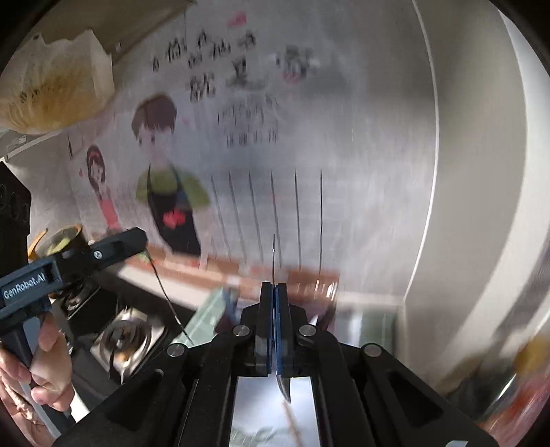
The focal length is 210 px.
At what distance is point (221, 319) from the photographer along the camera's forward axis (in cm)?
33.8

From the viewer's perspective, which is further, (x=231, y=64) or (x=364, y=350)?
(x=231, y=64)

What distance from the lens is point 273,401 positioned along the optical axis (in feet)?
0.923

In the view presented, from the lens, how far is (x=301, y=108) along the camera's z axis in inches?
10.54

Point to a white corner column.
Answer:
[464, 206]

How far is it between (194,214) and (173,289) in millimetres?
271

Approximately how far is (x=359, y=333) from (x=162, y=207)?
1.753 feet

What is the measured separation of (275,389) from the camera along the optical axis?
0.303 meters

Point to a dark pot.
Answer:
[65, 240]

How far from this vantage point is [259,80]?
10.29 inches

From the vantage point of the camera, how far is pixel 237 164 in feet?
1.146

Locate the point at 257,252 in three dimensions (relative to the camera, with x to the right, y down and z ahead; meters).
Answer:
(-0.033, 0.039, 0.435)

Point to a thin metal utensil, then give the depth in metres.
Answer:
(273,254), 0.424 metres

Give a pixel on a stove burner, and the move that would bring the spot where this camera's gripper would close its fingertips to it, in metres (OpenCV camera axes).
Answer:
(127, 336), offset (-0.351, 0.210, 0.241)

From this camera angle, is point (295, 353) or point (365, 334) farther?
point (365, 334)

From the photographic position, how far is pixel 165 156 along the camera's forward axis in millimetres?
392

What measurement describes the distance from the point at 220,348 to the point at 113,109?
637 millimetres

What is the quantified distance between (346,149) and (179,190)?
1.143ft

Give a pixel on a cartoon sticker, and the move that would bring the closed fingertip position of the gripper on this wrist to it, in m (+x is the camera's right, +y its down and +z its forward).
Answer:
(168, 178), offset (-0.238, -0.160, 0.291)

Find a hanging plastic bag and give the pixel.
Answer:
(52,82)

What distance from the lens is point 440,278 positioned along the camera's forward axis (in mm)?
215

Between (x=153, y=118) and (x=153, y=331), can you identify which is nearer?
(x=153, y=118)

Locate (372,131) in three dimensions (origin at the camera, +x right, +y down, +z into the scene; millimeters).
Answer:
(139, -144, 250)
